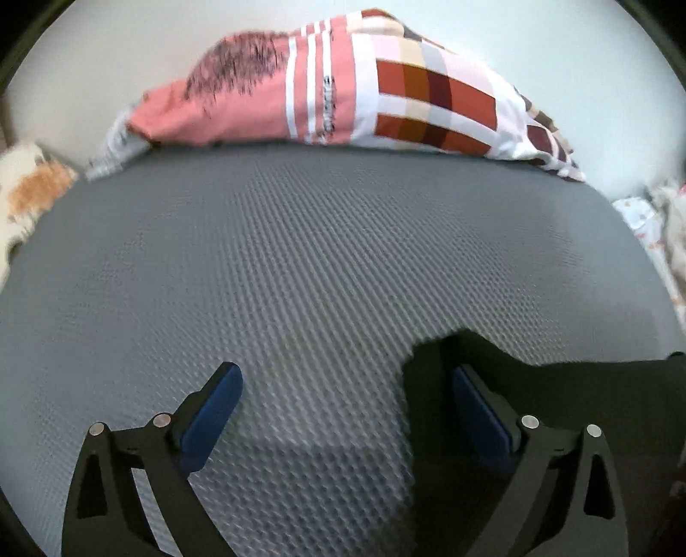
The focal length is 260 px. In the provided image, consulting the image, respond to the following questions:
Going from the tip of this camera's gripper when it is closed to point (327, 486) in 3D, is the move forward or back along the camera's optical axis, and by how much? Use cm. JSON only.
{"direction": "back", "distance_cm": 3.5}

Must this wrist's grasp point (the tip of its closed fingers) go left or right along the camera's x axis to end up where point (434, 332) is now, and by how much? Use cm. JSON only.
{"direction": "right", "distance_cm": 5.3}

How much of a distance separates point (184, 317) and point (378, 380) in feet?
0.395

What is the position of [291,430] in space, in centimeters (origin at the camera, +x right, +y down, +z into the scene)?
(-2.5, 6.7, 11.0)

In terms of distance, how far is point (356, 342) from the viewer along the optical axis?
0.460ft

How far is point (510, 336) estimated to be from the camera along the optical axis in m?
0.147

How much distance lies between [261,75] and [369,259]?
251 millimetres

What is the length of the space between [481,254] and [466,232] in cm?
2.6

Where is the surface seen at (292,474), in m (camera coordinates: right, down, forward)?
(-0.024, 0.085, 0.097)

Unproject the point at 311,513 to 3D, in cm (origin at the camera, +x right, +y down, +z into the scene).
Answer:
(-1.5, 10.1, 8.6)

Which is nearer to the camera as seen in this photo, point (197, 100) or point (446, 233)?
point (446, 233)

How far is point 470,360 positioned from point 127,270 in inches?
9.93

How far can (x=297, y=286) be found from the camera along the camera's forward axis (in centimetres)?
16.0

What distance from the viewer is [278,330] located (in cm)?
14.1

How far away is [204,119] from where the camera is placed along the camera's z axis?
0.232 metres

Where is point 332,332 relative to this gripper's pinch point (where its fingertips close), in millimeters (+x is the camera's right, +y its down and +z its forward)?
(-6, -11, 12)

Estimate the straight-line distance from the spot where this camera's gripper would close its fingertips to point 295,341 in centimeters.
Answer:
2.8

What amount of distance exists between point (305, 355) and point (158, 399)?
0.090 metres

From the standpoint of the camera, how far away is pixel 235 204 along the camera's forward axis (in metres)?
0.205

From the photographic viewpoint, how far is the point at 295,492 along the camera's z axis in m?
0.092

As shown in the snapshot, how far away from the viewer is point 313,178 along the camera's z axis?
23.2cm

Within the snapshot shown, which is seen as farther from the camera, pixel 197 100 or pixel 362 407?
pixel 197 100

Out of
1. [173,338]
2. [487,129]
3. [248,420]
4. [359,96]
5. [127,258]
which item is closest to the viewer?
[248,420]

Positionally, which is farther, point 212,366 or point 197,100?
point 197,100

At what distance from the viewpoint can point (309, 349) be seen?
13.6 centimetres

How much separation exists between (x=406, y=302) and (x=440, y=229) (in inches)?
3.27

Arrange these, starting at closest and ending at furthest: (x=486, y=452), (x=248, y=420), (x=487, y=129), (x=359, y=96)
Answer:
(x=486, y=452), (x=248, y=420), (x=359, y=96), (x=487, y=129)
